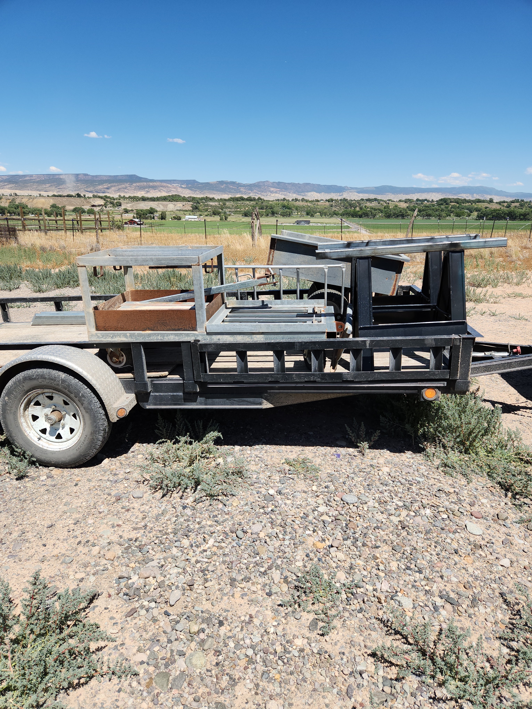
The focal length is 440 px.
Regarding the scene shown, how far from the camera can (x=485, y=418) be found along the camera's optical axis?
14.0 feet

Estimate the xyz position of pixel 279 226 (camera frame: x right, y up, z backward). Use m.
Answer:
(1.41, 12.88, -44.59)

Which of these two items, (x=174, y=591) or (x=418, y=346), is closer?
(x=174, y=591)

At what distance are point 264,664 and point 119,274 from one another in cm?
1395

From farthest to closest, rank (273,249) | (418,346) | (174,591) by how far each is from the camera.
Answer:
(273,249)
(418,346)
(174,591)

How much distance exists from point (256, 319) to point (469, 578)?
276cm

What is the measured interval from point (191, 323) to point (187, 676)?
2437 millimetres

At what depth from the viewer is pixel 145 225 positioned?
56.2 m

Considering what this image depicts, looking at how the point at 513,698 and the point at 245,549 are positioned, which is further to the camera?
the point at 245,549

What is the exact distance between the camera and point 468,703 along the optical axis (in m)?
2.09

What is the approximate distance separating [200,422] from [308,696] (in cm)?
255

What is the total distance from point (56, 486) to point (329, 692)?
273 cm

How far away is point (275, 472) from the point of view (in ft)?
12.9

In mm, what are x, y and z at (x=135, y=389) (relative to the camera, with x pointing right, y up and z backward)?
(-1131, -307, -3848)

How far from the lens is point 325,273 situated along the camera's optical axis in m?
4.53

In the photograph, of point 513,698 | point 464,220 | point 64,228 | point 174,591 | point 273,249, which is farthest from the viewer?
point 464,220

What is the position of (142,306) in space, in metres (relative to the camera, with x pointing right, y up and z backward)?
(-1.25, 0.48, -4.48)

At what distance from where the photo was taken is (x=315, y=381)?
3.77 m

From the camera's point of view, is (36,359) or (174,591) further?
(36,359)

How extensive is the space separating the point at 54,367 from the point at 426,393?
313cm

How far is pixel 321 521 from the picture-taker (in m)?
3.30

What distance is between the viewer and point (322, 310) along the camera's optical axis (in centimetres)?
504

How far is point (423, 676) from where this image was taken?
2.21 meters
